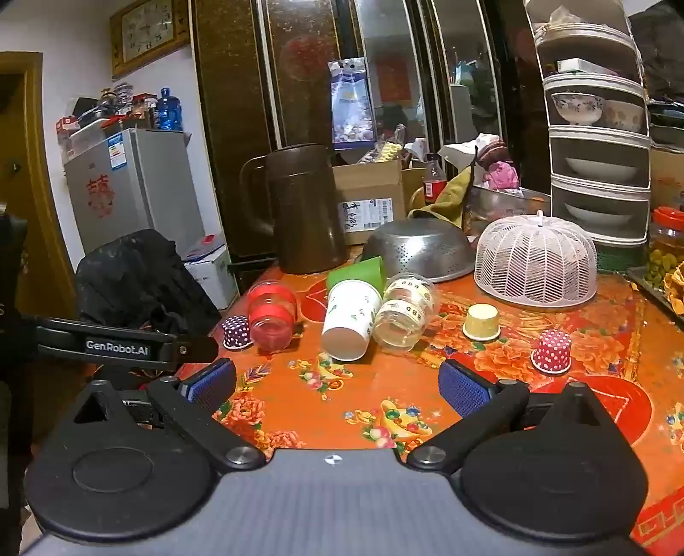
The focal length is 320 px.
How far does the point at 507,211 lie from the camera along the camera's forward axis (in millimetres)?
655

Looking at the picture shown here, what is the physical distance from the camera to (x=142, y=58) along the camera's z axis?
134.7 cm

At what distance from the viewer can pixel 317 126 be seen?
1079 millimetres

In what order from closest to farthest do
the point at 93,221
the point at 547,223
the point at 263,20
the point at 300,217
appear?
the point at 547,223 < the point at 300,217 < the point at 263,20 < the point at 93,221

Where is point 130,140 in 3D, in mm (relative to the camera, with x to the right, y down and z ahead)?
(-900, -631, 1068)

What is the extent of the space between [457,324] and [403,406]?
0.159 meters

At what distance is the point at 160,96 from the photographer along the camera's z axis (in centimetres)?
144.8

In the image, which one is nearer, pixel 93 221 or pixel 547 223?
pixel 547 223

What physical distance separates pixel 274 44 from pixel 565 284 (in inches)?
48.91

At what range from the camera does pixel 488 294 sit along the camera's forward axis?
0.452m

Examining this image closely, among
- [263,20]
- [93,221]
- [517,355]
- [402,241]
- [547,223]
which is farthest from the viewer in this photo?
[93,221]

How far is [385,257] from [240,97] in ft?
3.195

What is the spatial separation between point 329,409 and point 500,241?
33.6cm

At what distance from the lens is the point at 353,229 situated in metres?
0.749

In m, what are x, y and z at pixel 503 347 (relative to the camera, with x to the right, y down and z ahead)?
(0.194, 0.072, 0.330)

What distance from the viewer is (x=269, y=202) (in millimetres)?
633

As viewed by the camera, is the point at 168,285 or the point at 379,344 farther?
the point at 168,285

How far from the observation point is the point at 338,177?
70.1 cm

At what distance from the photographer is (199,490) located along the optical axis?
41mm

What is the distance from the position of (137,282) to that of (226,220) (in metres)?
0.464

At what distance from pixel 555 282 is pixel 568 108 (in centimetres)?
32.5

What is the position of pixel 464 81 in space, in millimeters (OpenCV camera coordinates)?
(496, -793, 979)
